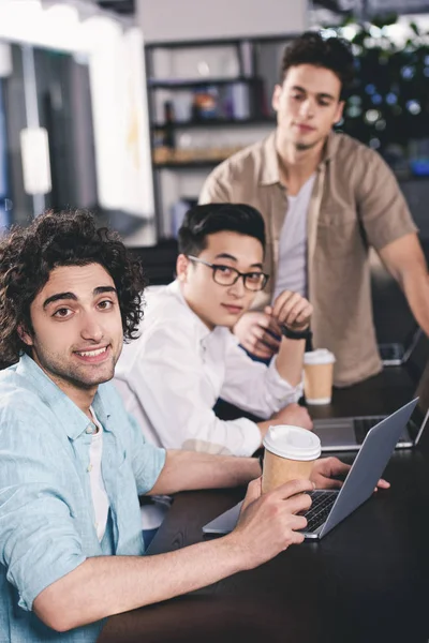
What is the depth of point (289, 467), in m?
1.55
